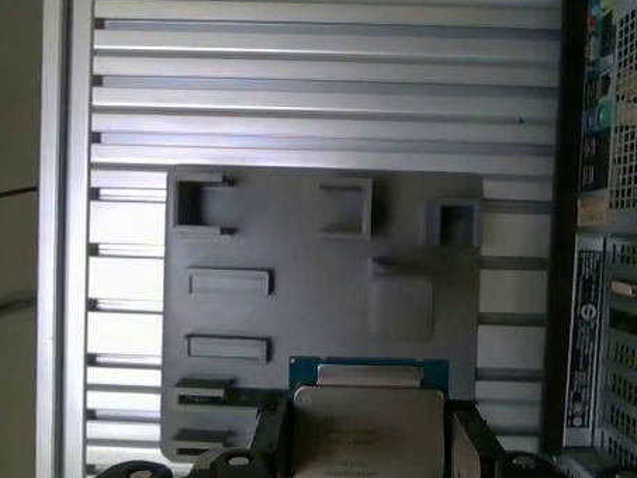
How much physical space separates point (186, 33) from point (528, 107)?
24.3cm

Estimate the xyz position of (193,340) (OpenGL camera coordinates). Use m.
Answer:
(-0.085, -0.070, -0.379)

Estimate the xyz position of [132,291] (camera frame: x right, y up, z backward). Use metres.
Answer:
(-0.132, -0.037, -0.394)

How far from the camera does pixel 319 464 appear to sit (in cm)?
15.5

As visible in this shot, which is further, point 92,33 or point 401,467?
point 92,33

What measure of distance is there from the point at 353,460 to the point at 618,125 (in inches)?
10.34

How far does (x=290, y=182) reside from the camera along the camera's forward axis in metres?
0.384

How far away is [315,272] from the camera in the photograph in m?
0.383

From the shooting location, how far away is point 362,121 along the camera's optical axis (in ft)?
1.269

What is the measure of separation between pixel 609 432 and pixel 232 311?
0.257 metres

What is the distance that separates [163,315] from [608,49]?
33.2 centimetres

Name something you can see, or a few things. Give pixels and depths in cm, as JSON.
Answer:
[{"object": "cpu", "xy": [366, 453], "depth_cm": 15.4}, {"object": "grey plastic fixture plate", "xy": [255, 331], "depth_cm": 38.4}, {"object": "ribbed metal table", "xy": [324, 34], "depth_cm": 38.7}]

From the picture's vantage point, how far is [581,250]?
1.191ft

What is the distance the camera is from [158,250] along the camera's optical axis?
0.393m

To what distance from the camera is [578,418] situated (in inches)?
14.27

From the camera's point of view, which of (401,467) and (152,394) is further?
(152,394)

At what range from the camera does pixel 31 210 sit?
4.015 feet
